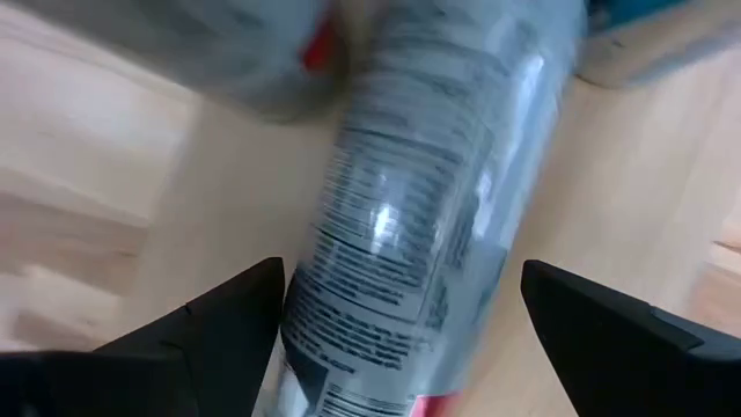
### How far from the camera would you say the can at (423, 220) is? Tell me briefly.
8 cm, roughly.

